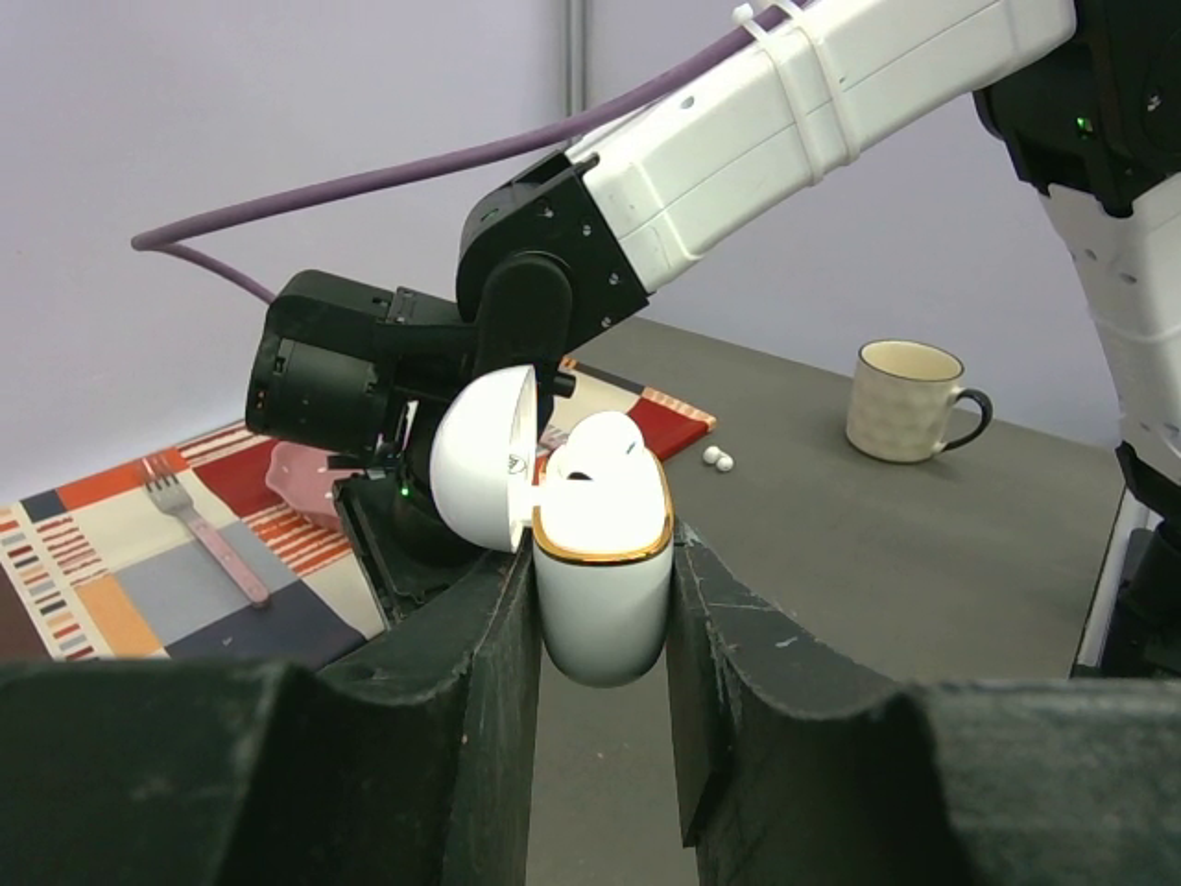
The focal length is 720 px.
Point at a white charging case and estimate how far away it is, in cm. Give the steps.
Location: (600, 526)
Edges: (472, 385), (663, 633)
Span in the image = √((663 - 472)² + (633 - 385)²) = 313 px
Real span ≈ 5.1 cm
Depth = focal length · real span / span in the image = 720 · 5.1 / 313 = 11.7 cm
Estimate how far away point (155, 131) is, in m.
0.603
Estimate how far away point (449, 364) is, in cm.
29.3
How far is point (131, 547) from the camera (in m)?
0.532
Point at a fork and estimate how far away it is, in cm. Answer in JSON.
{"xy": [170, 497], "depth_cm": 58.2}
